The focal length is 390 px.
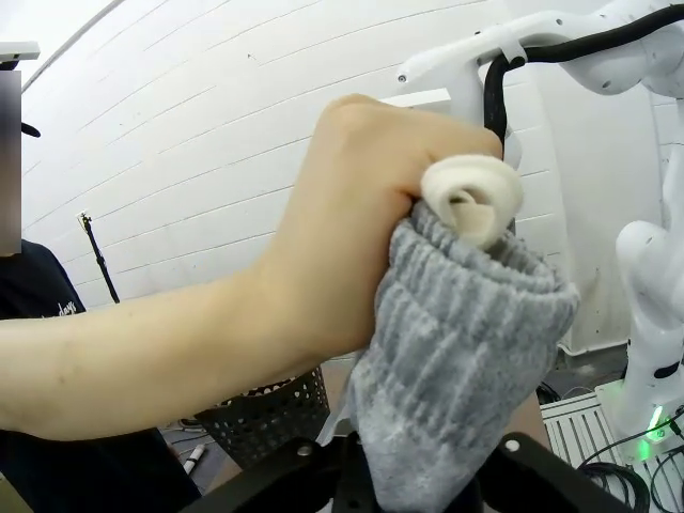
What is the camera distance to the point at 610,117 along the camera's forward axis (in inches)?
50.74

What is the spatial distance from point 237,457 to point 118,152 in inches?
76.22

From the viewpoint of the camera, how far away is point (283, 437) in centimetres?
55.0

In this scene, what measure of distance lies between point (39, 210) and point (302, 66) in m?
2.117

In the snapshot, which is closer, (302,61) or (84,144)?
(302,61)

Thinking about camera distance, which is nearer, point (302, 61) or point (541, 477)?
point (541, 477)

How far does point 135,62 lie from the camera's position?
5.451ft

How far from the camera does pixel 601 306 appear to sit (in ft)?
5.216

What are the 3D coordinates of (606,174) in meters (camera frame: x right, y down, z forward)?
(1.164, -0.379, 1.384)

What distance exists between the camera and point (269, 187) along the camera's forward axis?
1786 mm

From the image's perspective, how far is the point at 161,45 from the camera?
1610 mm

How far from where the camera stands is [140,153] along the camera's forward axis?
1.846m

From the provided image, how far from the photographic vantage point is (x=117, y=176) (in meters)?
1.923

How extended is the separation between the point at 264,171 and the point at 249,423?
1431 millimetres

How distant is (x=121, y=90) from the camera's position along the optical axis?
5.687 ft

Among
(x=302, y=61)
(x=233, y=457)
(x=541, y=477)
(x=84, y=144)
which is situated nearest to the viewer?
(x=541, y=477)

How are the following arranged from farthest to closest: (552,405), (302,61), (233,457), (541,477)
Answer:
1. (302,61)
2. (552,405)
3. (233,457)
4. (541,477)

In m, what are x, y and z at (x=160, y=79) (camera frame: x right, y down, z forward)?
(-0.921, -0.930, 1.680)

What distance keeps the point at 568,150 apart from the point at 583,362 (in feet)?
3.492

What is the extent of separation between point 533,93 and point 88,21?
7.759ft

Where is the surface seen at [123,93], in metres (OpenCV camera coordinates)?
(-1.186, -0.916, 1.739)

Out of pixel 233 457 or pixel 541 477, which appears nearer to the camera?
pixel 541 477

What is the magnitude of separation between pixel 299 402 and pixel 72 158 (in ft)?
7.509
